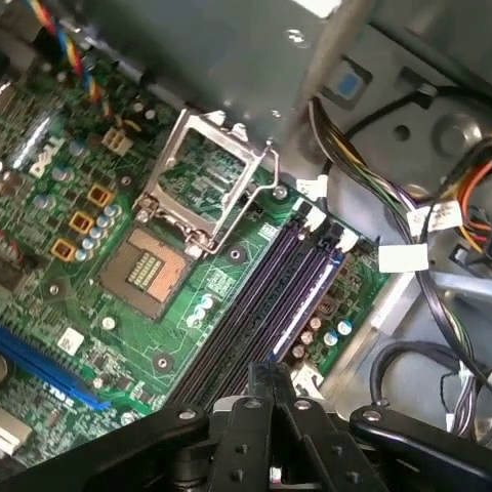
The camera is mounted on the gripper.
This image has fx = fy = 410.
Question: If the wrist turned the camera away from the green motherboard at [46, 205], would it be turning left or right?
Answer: Right.

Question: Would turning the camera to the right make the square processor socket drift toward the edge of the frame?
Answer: Yes.

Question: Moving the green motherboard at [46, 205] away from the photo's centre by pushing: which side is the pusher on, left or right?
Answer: Right.

